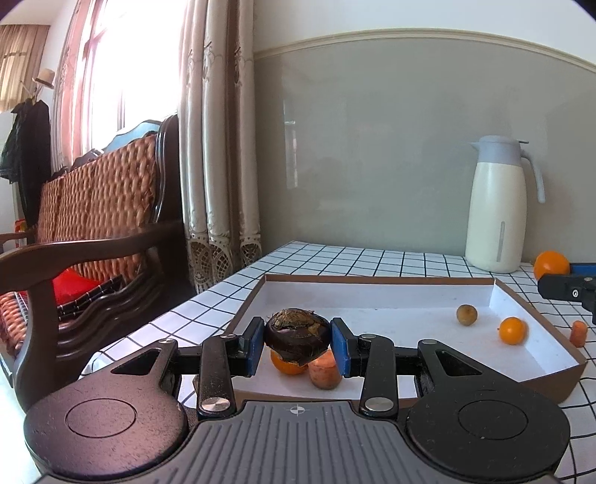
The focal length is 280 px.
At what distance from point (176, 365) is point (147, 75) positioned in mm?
1397

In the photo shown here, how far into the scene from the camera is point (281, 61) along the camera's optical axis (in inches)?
24.64

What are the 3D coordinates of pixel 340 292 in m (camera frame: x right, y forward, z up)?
(0.054, 0.353, -0.045)

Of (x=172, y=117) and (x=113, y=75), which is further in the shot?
(x=113, y=75)

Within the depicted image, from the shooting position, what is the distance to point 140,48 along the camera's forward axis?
3.048 ft

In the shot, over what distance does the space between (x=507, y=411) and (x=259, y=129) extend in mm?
777

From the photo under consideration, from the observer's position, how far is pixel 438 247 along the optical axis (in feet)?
1.952

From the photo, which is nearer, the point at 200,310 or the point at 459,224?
the point at 200,310

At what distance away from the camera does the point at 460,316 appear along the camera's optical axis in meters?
0.289

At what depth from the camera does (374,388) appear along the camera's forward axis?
0.069m

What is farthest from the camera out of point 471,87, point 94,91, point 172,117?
point 94,91

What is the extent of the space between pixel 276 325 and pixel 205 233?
0.581 m

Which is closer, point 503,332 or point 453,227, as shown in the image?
point 503,332

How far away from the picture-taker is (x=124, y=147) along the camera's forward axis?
0.770m

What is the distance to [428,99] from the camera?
51.7 centimetres

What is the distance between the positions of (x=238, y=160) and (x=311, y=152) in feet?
0.600

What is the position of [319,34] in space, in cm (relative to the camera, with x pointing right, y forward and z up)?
(5.7, 56.9, 59.6)

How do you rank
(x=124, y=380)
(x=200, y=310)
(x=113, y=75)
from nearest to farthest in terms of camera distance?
(x=124, y=380), (x=200, y=310), (x=113, y=75)

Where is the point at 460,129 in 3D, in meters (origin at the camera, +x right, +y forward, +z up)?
(0.370, 0.505, 0.290)

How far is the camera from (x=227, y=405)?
61mm

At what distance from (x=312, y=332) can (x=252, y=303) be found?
0.185m

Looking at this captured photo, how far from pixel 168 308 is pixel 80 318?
267 mm

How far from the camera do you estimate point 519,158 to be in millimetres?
393
